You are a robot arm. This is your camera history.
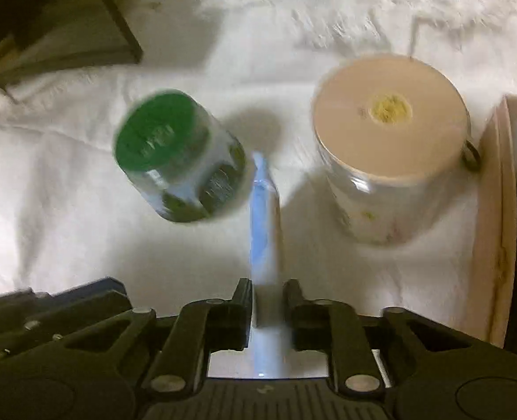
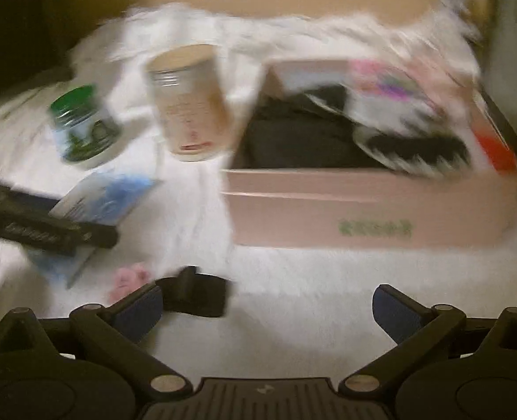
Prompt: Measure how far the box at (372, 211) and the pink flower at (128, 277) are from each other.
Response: 7.1 inches

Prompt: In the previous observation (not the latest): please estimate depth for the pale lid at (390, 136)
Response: 5.8 inches

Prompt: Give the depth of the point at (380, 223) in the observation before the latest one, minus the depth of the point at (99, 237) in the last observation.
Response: -1.9 inches

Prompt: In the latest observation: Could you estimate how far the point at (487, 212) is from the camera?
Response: 7.2 inches

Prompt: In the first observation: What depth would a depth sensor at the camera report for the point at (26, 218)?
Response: 12.7 inches

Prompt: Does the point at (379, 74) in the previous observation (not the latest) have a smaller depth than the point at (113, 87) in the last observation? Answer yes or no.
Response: yes

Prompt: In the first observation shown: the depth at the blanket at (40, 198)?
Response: 12.5 inches

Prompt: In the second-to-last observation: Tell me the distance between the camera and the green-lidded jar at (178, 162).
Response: 8.2 inches

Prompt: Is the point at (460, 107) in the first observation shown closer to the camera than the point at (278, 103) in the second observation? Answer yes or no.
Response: yes

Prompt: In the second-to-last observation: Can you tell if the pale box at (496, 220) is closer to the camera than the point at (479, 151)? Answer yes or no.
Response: yes

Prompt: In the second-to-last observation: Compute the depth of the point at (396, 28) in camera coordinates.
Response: 8.5 inches

